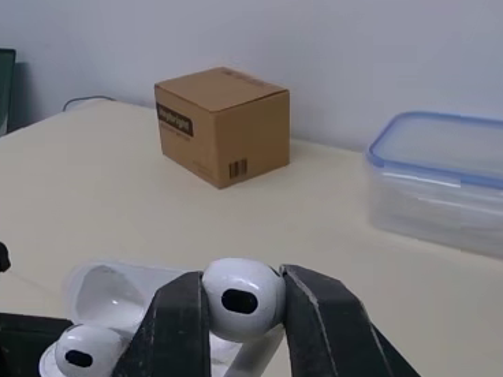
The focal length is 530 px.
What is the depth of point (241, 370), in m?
0.109
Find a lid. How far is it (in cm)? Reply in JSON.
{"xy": [406, 141], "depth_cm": 51.3}
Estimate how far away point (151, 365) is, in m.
0.069
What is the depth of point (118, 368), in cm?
7.2
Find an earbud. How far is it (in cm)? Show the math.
Pixel: (245, 291)
Opposite edges: (243, 260), (243, 340)
Apparent size = 340 - 260 = 80 px
True size ≈ 1.5 cm
Depth = focal length × true size / apparent size = 530 × 1.5 / 80 = 9.9 cm
